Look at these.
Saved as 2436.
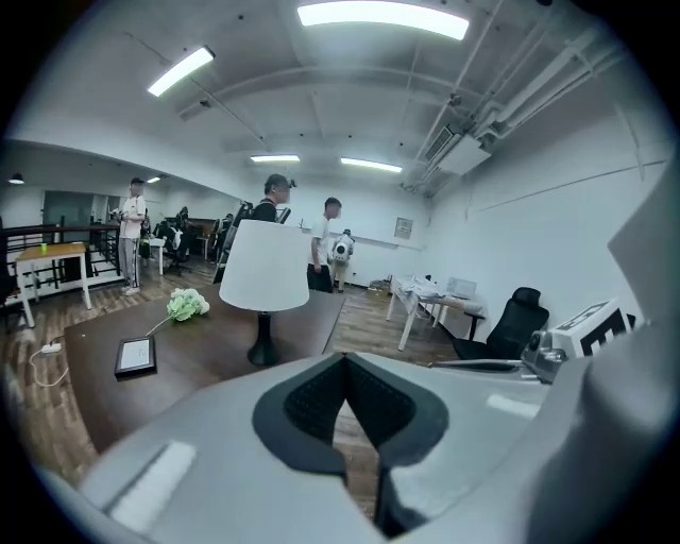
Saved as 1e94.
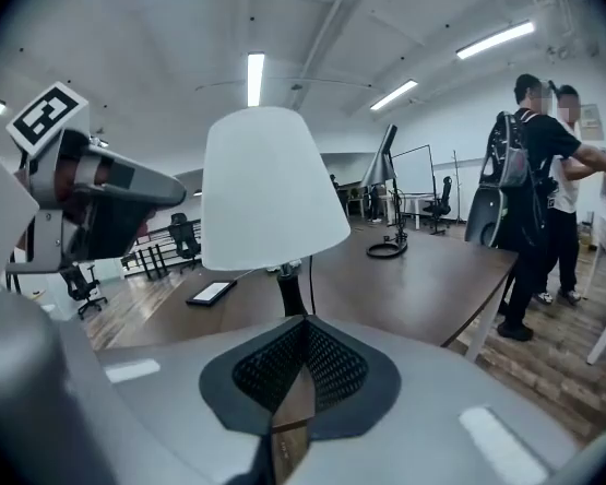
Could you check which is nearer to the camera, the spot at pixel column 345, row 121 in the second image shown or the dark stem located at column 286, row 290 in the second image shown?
dark stem located at column 286, row 290 in the second image shown
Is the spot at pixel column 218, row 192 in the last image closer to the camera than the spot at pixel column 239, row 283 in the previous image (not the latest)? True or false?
true
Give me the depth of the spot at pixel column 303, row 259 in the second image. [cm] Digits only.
68
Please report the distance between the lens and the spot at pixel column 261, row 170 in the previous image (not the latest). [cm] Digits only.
383
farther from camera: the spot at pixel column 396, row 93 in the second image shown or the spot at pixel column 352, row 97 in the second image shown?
spot at pixel column 352, row 97 in the second image shown
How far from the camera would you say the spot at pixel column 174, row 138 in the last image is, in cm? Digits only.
273
